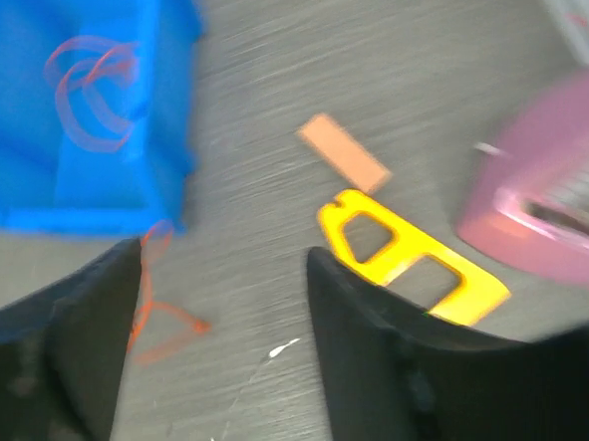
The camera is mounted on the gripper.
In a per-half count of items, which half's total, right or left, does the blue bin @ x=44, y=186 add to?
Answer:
left
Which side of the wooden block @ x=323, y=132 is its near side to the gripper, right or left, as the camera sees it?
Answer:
left
